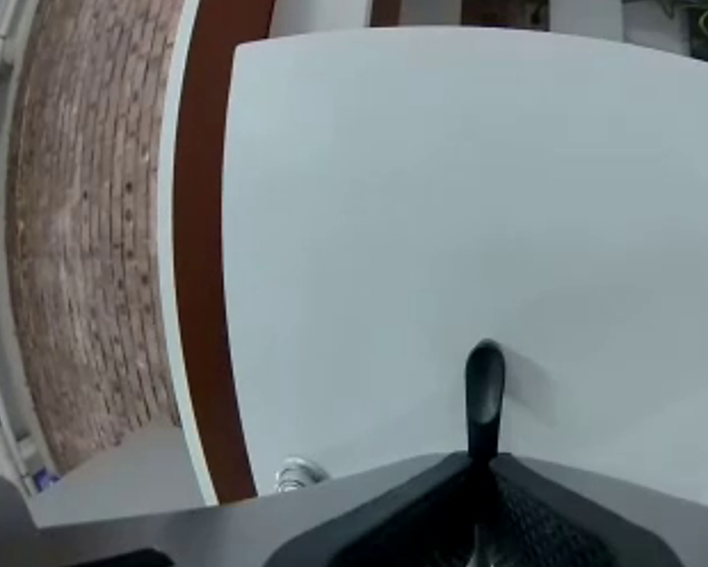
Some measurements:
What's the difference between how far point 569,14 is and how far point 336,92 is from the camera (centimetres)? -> Estimated 35.6 centimeters.
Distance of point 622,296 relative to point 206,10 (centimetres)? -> About 25.9 centimeters.
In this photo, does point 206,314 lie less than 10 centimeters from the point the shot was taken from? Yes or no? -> No
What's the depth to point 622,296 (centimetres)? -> Around 7.3 centimeters.
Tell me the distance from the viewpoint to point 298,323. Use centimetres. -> Maybe 10.4 centimeters.
